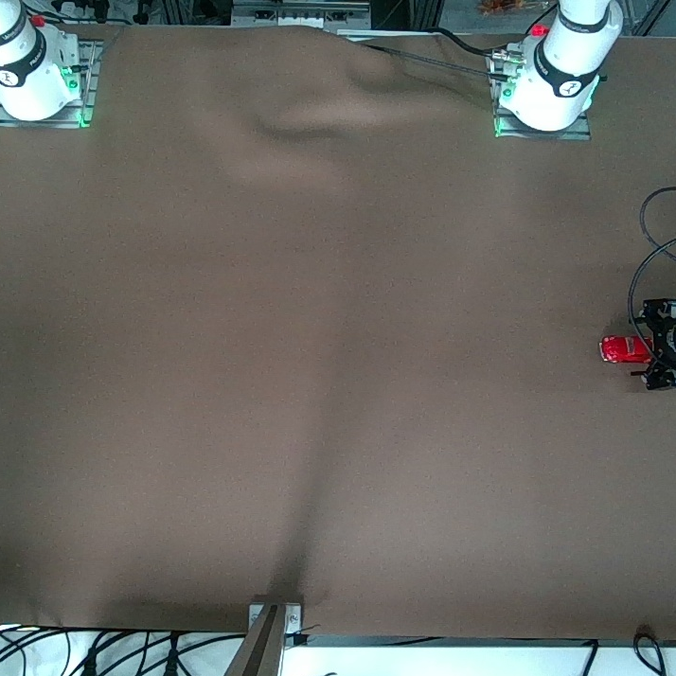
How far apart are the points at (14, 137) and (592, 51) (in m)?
1.09
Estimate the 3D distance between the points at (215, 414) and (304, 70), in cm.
73.3
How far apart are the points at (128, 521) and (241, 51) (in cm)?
95.8
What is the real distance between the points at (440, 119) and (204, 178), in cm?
49.2
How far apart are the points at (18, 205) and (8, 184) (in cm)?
5.6
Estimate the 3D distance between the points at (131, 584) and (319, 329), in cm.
52.4
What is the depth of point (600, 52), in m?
1.07
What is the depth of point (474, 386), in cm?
107.9
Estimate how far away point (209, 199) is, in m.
1.20
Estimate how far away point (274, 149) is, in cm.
121.6
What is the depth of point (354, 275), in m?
1.15
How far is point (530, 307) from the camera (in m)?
1.13
